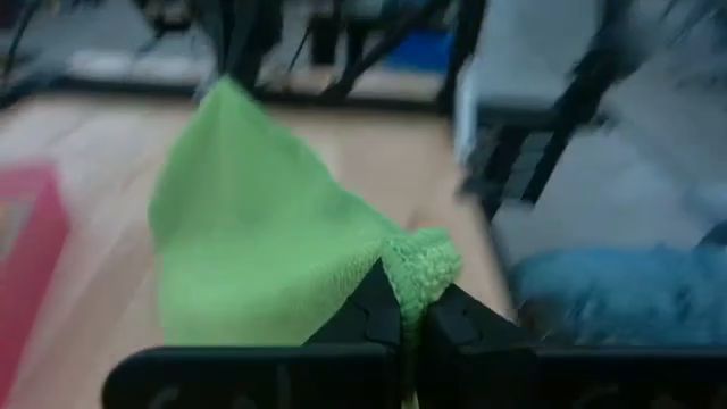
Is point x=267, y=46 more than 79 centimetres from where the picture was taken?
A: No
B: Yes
A
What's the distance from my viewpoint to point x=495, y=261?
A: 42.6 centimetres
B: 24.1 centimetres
A
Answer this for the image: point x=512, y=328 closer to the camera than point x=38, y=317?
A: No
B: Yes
B
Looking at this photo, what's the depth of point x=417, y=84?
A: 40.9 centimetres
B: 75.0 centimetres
B
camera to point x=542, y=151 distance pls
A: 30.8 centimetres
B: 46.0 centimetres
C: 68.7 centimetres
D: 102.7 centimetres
C
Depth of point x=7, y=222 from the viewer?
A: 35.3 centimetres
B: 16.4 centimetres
A
